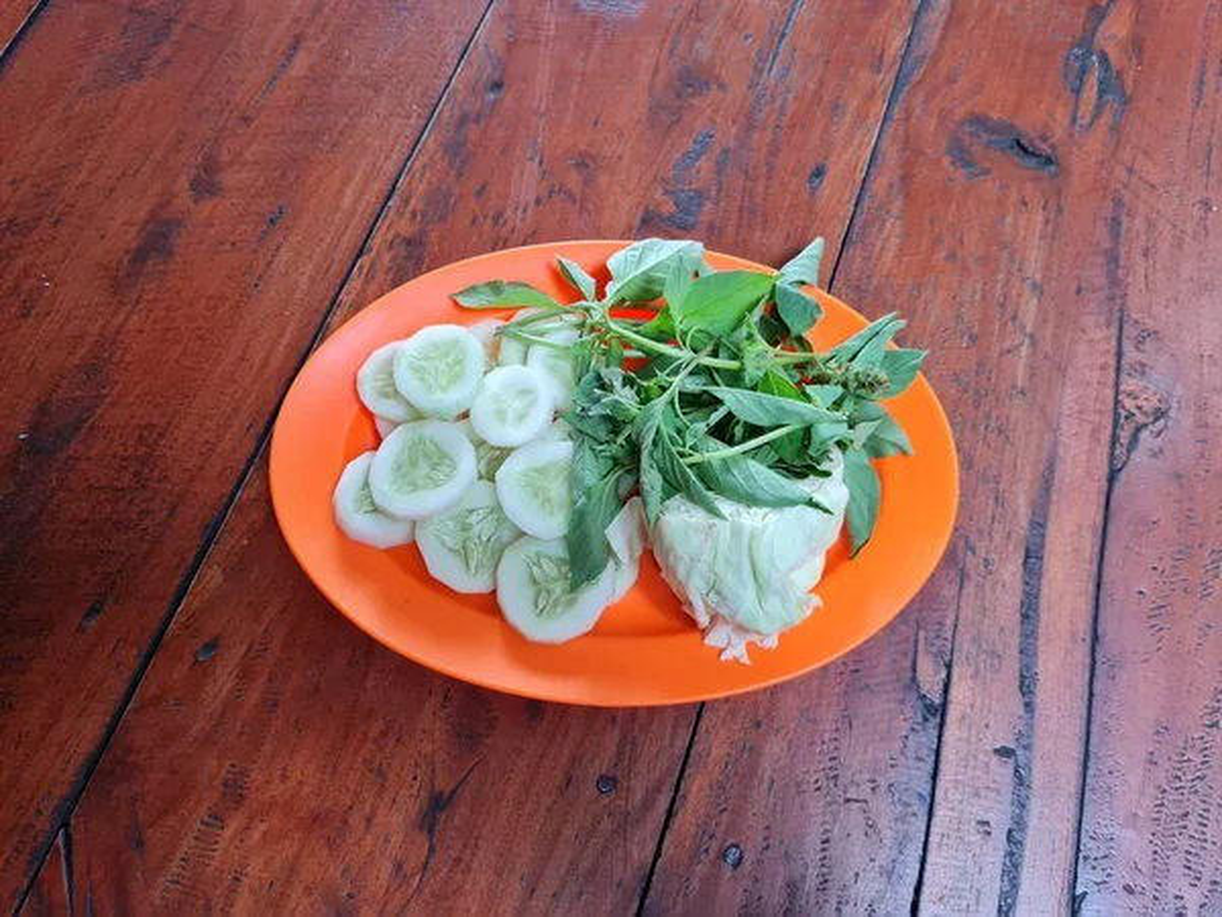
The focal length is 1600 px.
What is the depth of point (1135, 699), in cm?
63.4
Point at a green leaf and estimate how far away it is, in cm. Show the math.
Position in the image: (770, 408)
Endpoints: (705, 390), (842, 418)
Size in the image = sqrt((842 - 705)^2 + (418 - 390)^2) = 140 px
Actual size ≈ 5.0 cm
Depth = focal length * actual size / size in the image = 1600 * 5.0 / 140 = 57.1 cm
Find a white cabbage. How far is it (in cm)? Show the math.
Position in the image: (748, 563)
Endpoints: (681, 598), (848, 502)
Size in the image = sqrt((848 - 681)^2 + (598 - 502)^2) = 193 px
Actual size ≈ 7.0 cm
Depth = focal length * actual size / size in the image = 1600 * 7.0 / 193 = 58.0 cm
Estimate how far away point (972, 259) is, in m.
0.717
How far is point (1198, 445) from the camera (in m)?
0.682
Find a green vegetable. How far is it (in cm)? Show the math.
Position in the image: (713, 394)
Endpoints: (457, 300), (909, 443)
Size in the image = sqrt((909 - 457)^2 + (443 - 300)^2) = 474 px
Actual size ≈ 17.6 cm
Depth = focal length * actual size / size in the image = 1600 * 17.6 / 474 = 59.4 cm
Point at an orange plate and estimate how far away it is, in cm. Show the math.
Position in the image: (650, 610)
Endpoints: (271, 475), (925, 579)
Size in the image = sqrt((925 - 271)^2 + (579 - 475)^2) = 662 px
Actual size ≈ 25.2 cm
Depth = focal length * actual size / size in the image = 1600 * 25.2 / 662 = 60.9 cm
